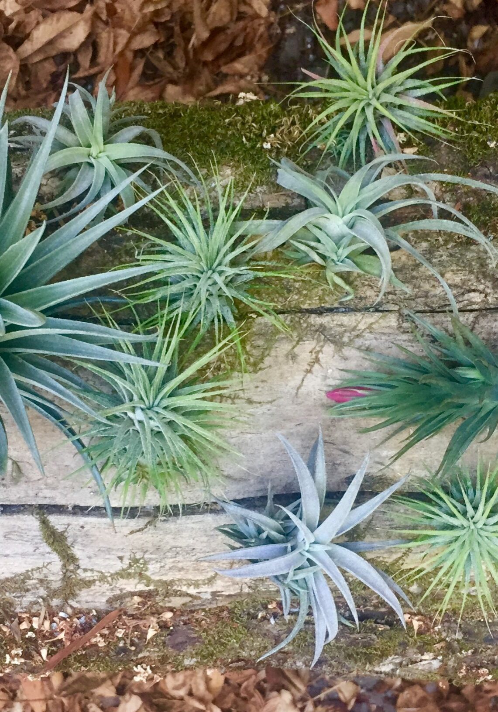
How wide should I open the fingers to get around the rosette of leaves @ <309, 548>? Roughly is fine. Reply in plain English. It measures about 114 millimetres.
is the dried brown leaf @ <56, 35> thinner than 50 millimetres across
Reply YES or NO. YES
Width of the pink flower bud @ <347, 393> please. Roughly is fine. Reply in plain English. I'd say 8 millimetres.
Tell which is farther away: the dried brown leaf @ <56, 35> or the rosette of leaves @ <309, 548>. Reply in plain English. The dried brown leaf sits farther back.
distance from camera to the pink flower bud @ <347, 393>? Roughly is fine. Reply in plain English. Somewhere near 417 millimetres.
